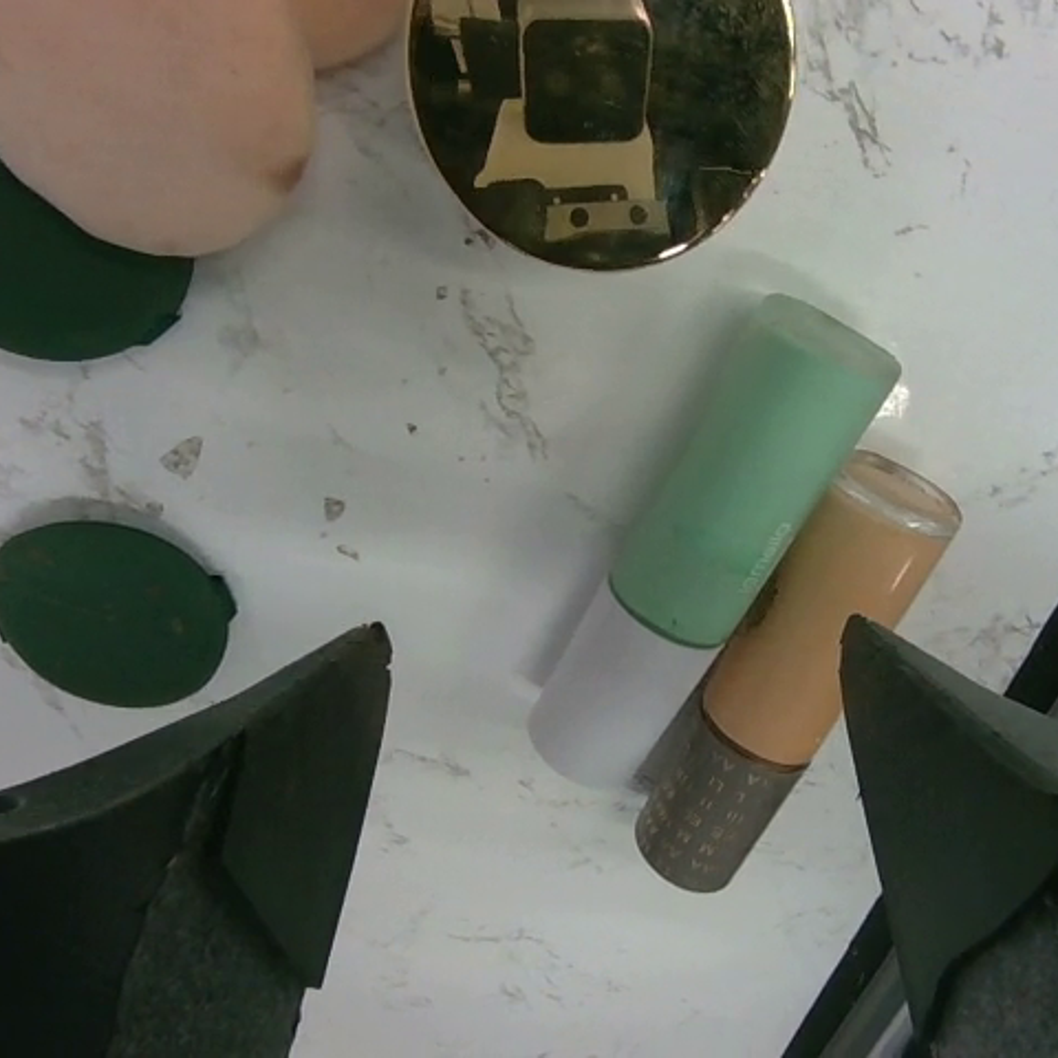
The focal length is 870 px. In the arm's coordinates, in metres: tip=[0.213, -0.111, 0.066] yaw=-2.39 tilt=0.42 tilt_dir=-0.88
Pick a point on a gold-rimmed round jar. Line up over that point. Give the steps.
Gold-rimmed round jar: at (602, 131)
Where the gripper would land: (610, 499)
Offset right in the image: about -0.001 m
Offset up in the image: about 0.080 m
Image right, in the arm's axes = (cos(yaw), sin(yaw)) = (cos(-2.39), sin(-2.39)) = (-0.731, -0.683)
Image up, in the arm's axes = (-sin(yaw), cos(yaw)) = (0.683, -0.731)
Move = offset right * image right + offset up * image up = -0.001 * (-0.731, -0.683) + 0.080 * (0.683, -0.731) = (0.055, -0.058) m
New position = tip + move = (0.213, -0.111) + (0.055, -0.058) = (0.268, -0.169) m
Distance to move = sqrt(0.055^2 + (-0.058)^2) = 0.080 m
Lined up before moving (within 0.02 m)? 0.080 >= 0.02, so no
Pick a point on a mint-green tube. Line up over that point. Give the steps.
Mint-green tube: at (803, 384)
Where the gripper would land: (610, 499)
Offset right in the image: about 0.036 m
Offset up in the image: about 0.036 m
Image right, in the arm's axes = (cos(yaw), sin(yaw)) = (cos(-2.39), sin(-2.39)) = (-0.731, -0.683)
Image up, in the arm's axes = (-sin(yaw), cos(yaw)) = (0.683, -0.731)
Move = offset right * image right + offset up * image up = 0.036 * (-0.731, -0.683) + 0.036 * (0.683, -0.731) = (-0.002, -0.051) m
New position = tip + move = (0.213, -0.111) + (-0.002, -0.051) = (0.211, -0.162) m
Distance to move = sqrt((-0.002)^2 + (-0.051)^2) = 0.051 m
Lined up before moving (within 0.02 m)? 0.051 >= 0.02, so no
